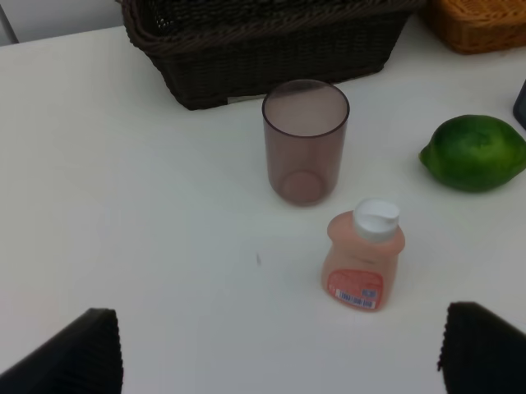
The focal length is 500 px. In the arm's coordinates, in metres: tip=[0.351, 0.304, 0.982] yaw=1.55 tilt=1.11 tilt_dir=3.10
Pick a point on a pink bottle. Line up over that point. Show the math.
Pink bottle: at (363, 257)
Where the gripper would land: below the picture
Offset right in the picture ≈ 0.067 m
Offset up in the picture ≈ 0.127 m
Picture right, in the arm's axes = (cos(yaw), sin(yaw)) = (cos(1.55), sin(1.55)) = (0.021, 1.000)
Picture up, in the arm's axes = (-sin(yaw), cos(yaw)) = (-1.000, 0.021)
Move = offset right × picture right + offset up × picture up = 0.067 × (0.021, 1.000) + 0.127 × (-1.000, 0.021) = (-0.126, 0.070) m
Goal = tip + move = (0.351, 0.304) + (-0.126, 0.070) = (0.225, 0.374) m
Distance to move = √((-0.126)² + 0.070²) = 0.144 m
Already lined up (within 0.02 m)? 0.144 ≥ 0.02, so no
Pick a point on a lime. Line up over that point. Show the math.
Lime: at (476, 153)
Where the gripper would land: below the picture
Offset right in the picture ≈ 0.181 m
Offset up in the picture ≈ 0.244 m
Picture right, in the arm's axes = (cos(yaw), sin(yaw)) = (cos(1.55), sin(1.55)) = (0.021, 1.000)
Picture up, in the arm's axes = (-sin(yaw), cos(yaw)) = (-1.000, 0.021)
Move = offset right × picture right + offset up × picture up = 0.181 × (0.021, 1.000) + 0.244 × (-1.000, 0.021) = (-0.240, 0.186) m
Goal = tip + move = (0.351, 0.304) + (-0.240, 0.186) = (0.111, 0.490) m
Distance to move = √((-0.240)² + 0.186²) = 0.304 m
Already lined up (within 0.02 m)? 0.304 ≥ 0.02, so no
